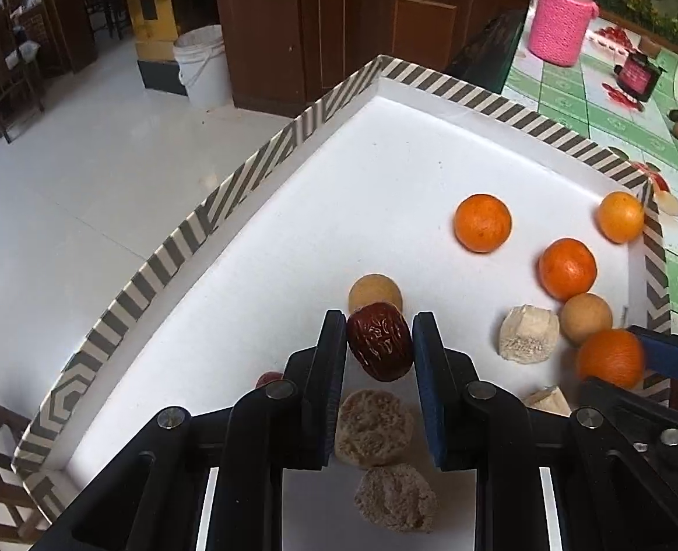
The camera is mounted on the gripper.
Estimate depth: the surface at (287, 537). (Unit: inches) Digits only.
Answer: 4.4
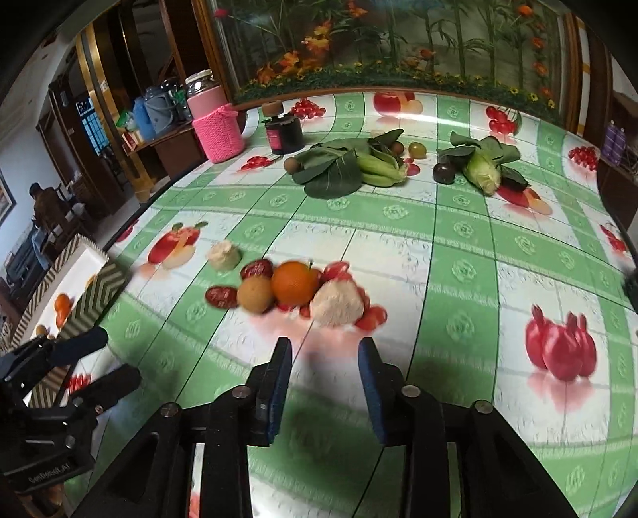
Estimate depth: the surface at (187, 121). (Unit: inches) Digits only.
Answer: 43.8
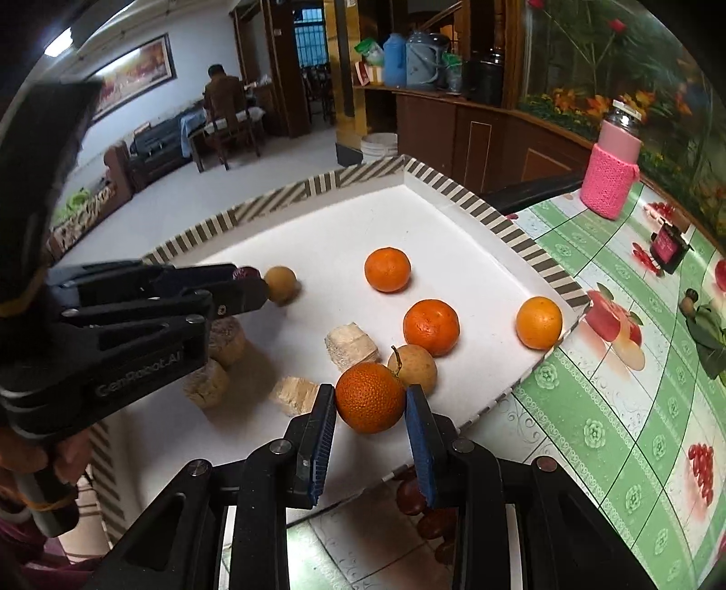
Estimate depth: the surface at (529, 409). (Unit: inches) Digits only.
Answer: 5.8
